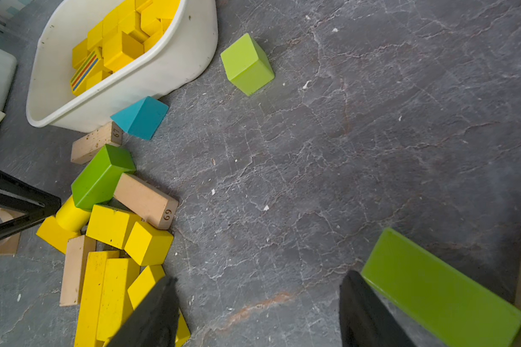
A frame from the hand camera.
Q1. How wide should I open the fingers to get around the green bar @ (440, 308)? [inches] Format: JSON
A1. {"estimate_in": 1.1}

